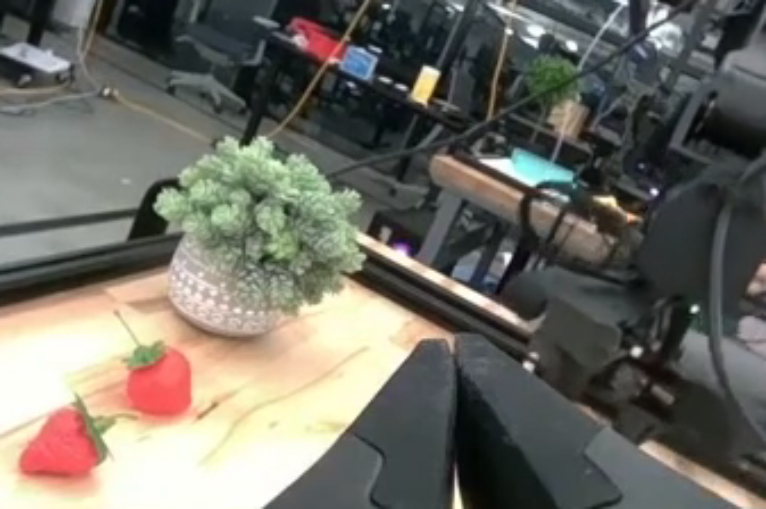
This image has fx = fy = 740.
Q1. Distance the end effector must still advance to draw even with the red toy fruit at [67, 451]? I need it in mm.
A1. 192 millimeters

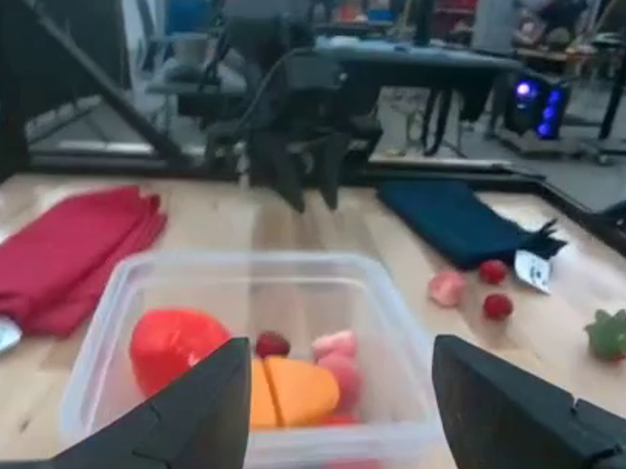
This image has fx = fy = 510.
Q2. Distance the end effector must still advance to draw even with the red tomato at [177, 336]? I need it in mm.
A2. 146 millimeters

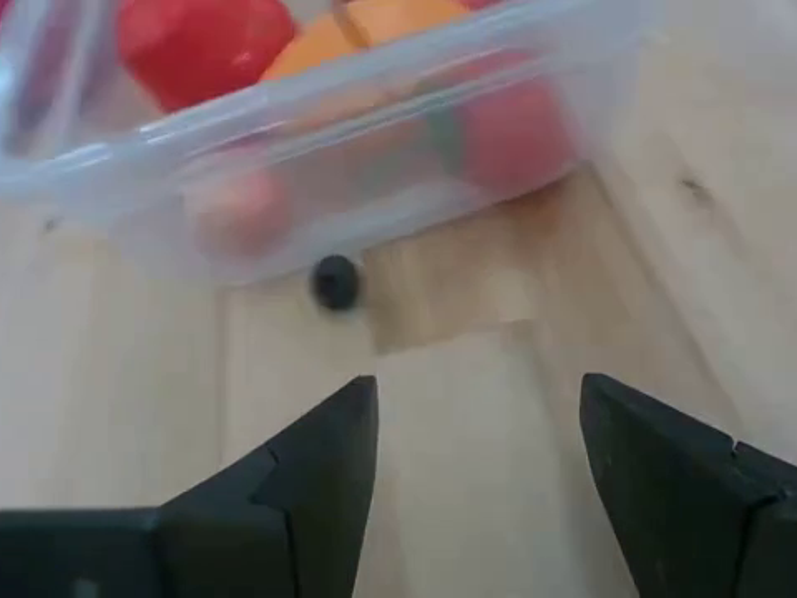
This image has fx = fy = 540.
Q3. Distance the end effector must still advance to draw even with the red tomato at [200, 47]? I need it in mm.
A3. 89 millimeters

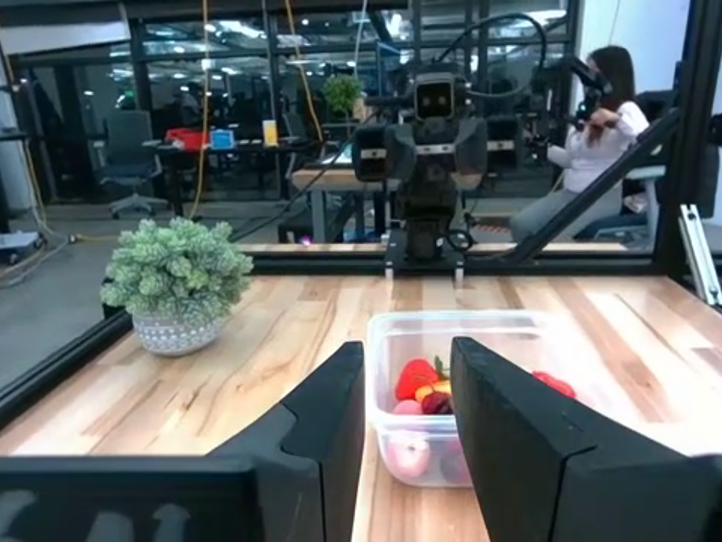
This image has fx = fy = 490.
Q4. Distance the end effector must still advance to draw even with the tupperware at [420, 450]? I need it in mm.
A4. 158 millimeters

